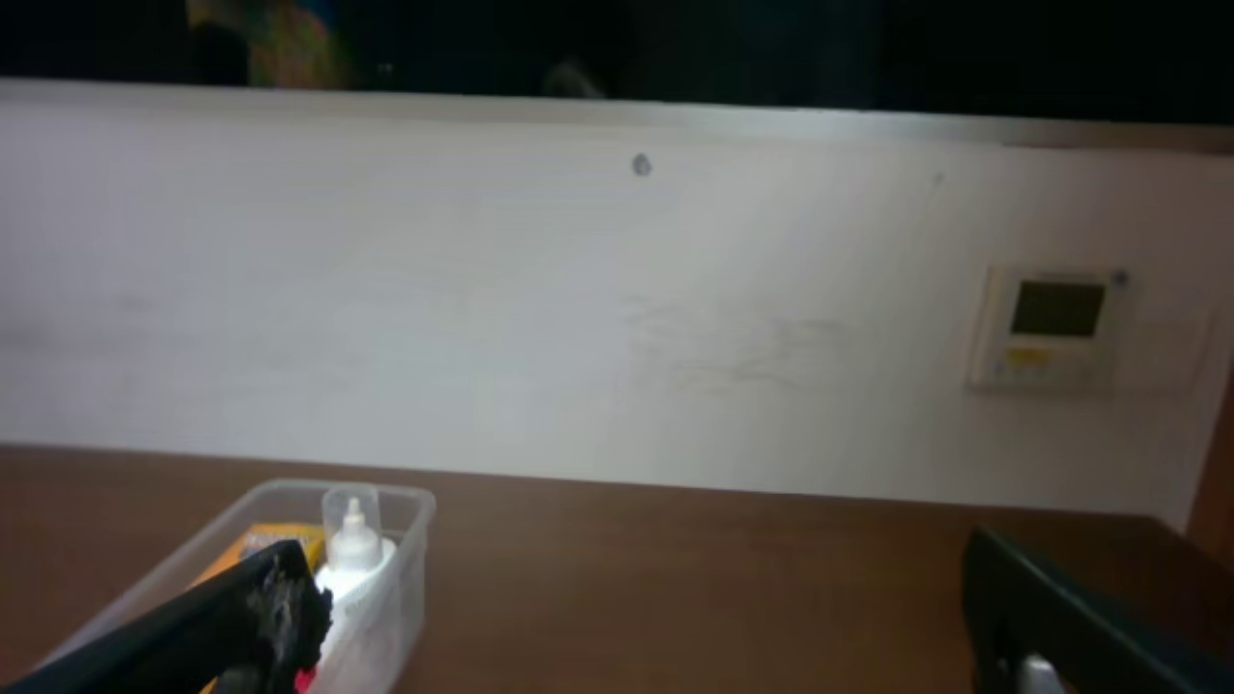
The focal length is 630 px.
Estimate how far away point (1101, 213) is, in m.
0.58
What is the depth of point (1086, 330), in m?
0.60
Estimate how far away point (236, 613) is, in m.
0.08
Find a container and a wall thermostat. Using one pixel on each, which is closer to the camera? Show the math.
Container: pixel (388, 629), depth: about 37.9 cm
Wall thermostat: pixel (1051, 320), depth: about 59.9 cm
Depths: 37.9 < 59.9
Answer: container
